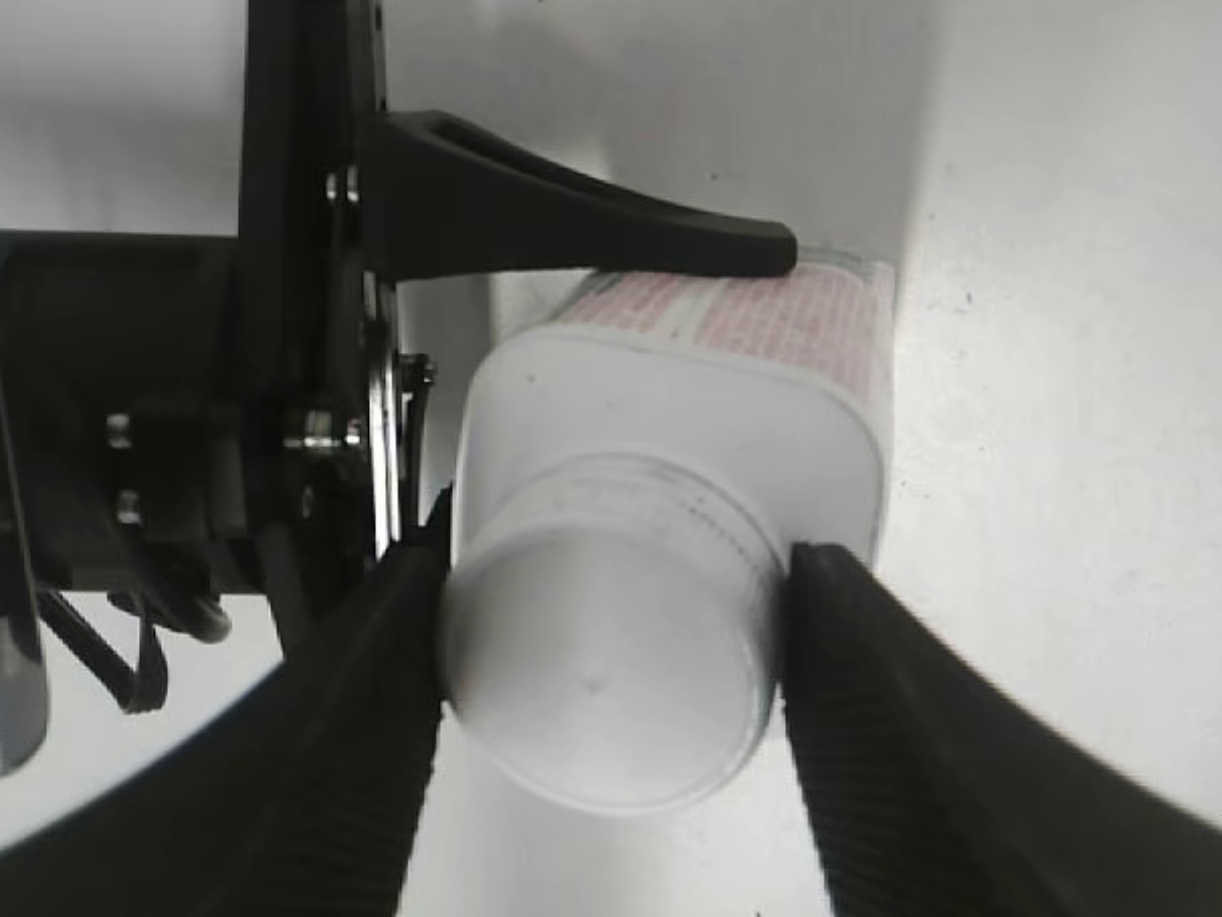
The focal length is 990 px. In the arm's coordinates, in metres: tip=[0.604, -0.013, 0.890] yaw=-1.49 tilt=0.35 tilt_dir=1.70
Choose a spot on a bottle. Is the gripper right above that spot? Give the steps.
Bottle: pixel (683, 429)
Spot straight below the gripper: (617, 621)
Offset right in the image ≈ 0.006 m
Offset up in the image ≈ 0.024 m
Image right, in the arm's axes = (cos(yaw), sin(yaw)) = (cos(-1.49), sin(-1.49)) = (0.081, -0.997)
Image up, in the arm's axes = (-sin(yaw), cos(yaw)) = (0.997, 0.081)
Move = offset right × image right + offset up × image up = 0.006 × (0.081, -0.997) + 0.024 × (0.997, 0.081) = (0.024, -0.004) m
Target = tip + move = (0.604, -0.013) + (0.024, -0.004) = (0.628, -0.017) m
Length of the move = √(0.024² + (-0.004)²) = 0.024 m
Lined up (within 0.02 m)? 0.024 ≥ 0.02, so no
